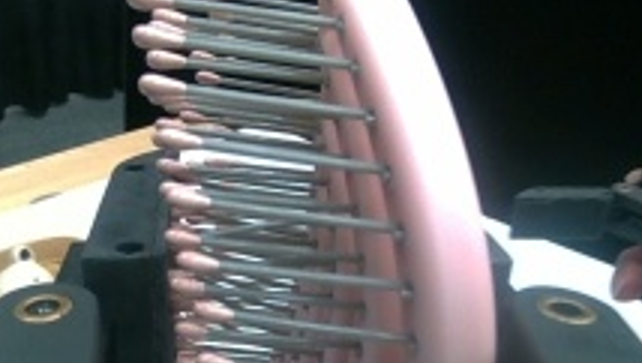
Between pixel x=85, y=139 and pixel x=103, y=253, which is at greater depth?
Pixel x=85, y=139

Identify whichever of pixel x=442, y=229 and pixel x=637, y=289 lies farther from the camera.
Pixel x=637, y=289

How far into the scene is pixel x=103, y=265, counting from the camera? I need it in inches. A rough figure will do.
Approx. 3 inches

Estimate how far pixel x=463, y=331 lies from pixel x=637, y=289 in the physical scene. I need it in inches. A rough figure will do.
Approx. 10 inches

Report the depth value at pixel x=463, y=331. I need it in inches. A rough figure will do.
Approx. 3 inches

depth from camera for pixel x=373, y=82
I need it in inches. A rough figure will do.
Approx. 3 inches

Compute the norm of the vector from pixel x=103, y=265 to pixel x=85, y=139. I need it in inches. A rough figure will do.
Approx. 90 inches

